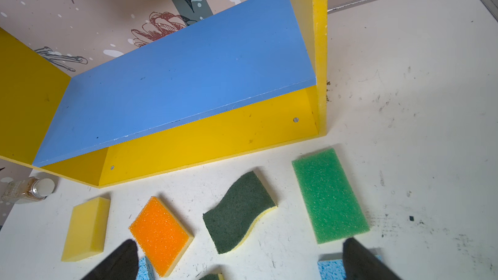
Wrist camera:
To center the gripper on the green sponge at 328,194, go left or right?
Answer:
right
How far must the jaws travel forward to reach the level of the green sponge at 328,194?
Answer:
16.2 centimeters
